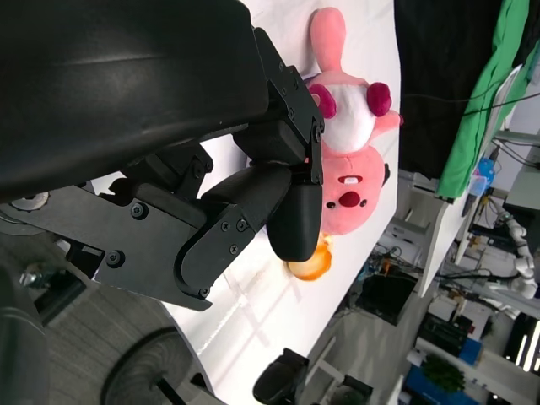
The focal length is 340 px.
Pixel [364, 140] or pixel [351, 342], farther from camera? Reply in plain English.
Pixel [351, 342] is the more distant one.
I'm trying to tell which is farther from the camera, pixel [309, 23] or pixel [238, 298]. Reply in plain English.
pixel [238, 298]
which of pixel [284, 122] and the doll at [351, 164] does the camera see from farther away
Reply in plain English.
It would be the doll at [351, 164].
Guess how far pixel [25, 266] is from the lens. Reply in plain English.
I'd estimate 790 mm.
